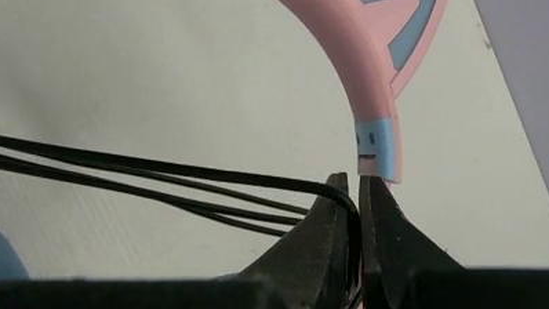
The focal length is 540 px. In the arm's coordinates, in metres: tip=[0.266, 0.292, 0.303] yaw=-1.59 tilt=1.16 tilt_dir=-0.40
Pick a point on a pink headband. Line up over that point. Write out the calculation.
Pink headband: pixel (386, 32)
Where the gripper would land: (65, 186)
Error right in the image ~ 0.039 m
Error up in the image ~ 0.054 m
Image right, in the arm's axes = (cos(yaw), sin(yaw)) = (cos(-1.59), sin(-1.59)) = (-0.019, -1.000)
Image up, in the arm's axes = (-sin(yaw), cos(yaw)) = (1.000, -0.019)
Move = error right * image right + error up * image up = 0.039 * (-0.019, -1.000) + 0.054 * (1.000, -0.019) = (0.053, -0.040) m
Target = tip + move = (0.266, 0.292) + (0.053, -0.040) = (0.319, 0.252) m
Length of the move = sqrt(0.053**2 + (-0.040)**2) = 0.066 m
Lined up to begin with (within 0.02 m)? 0.066 >= 0.02, so no
